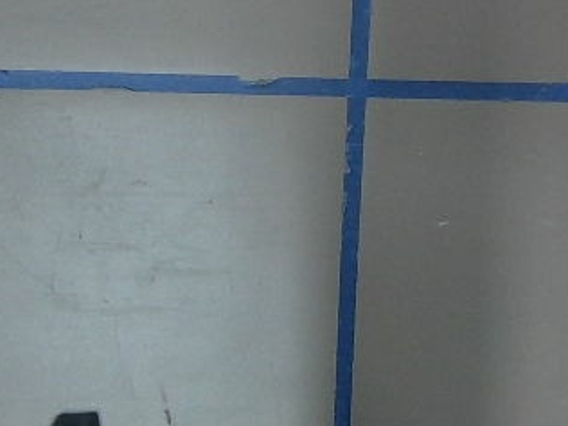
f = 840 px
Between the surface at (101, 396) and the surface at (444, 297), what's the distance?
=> about 207 mm
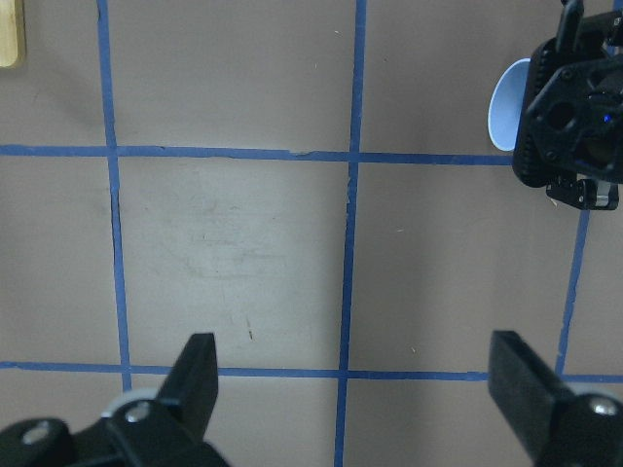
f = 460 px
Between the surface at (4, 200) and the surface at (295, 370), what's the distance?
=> about 349 mm
